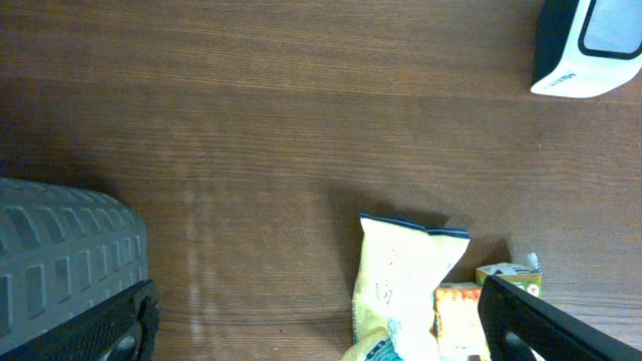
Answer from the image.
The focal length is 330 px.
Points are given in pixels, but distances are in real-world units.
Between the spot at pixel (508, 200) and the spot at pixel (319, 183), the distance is 231 millimeters.
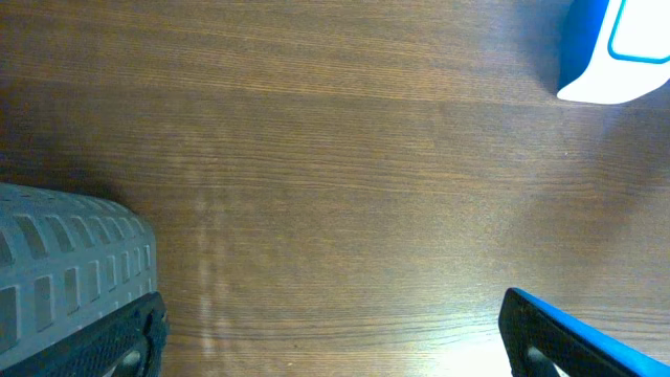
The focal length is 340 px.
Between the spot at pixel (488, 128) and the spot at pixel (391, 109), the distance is 116 millimeters.
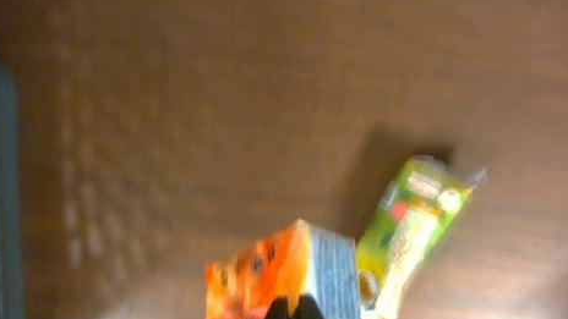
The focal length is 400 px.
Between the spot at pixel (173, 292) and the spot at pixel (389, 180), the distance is 230 millimeters.
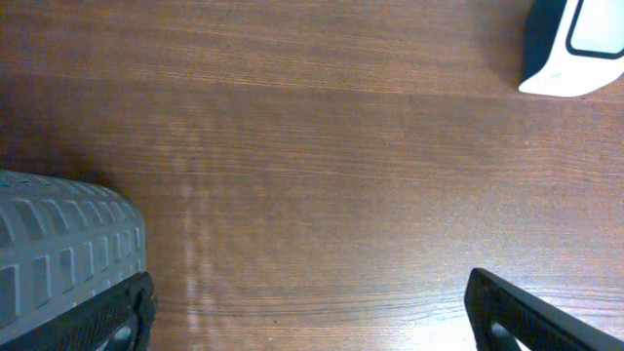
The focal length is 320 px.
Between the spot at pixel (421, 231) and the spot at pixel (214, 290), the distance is 256 millimeters.
